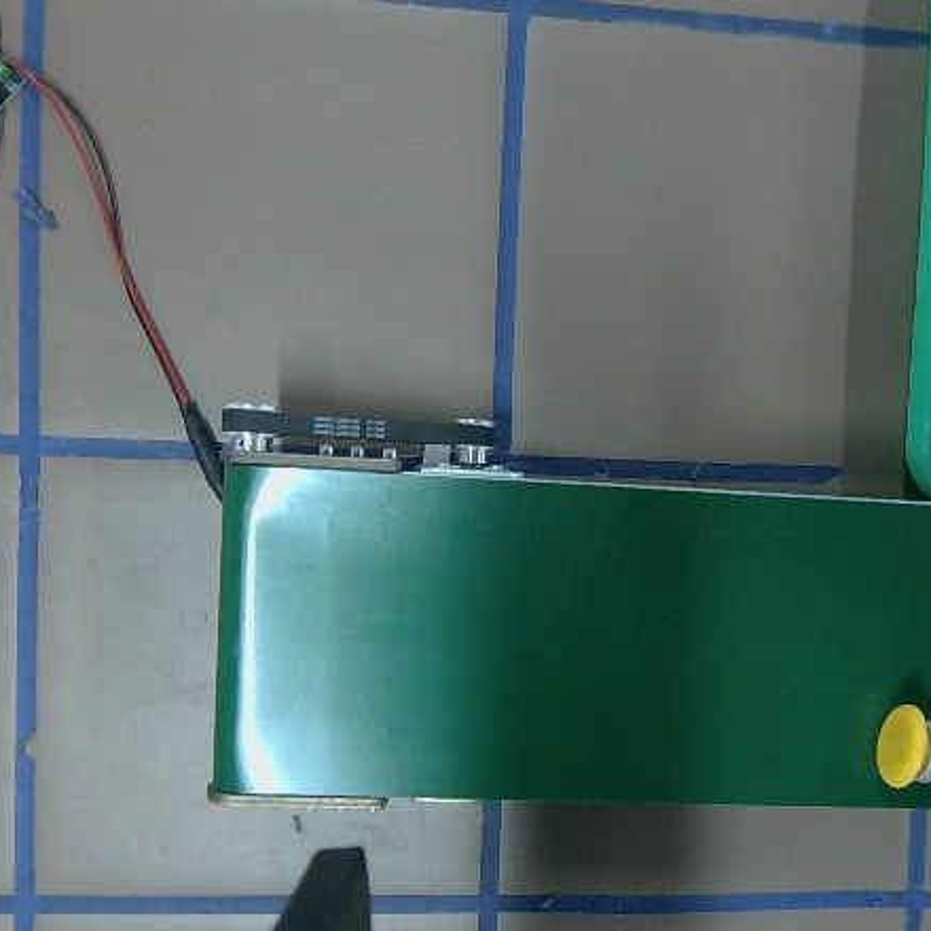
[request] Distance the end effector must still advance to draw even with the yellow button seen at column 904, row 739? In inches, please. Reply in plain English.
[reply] About 11.4 in, forward only.
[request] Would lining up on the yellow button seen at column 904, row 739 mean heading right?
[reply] Yes
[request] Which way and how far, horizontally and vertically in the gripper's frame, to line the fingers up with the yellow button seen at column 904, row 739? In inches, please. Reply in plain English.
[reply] Go 5.3 in right and 3.2 in down.
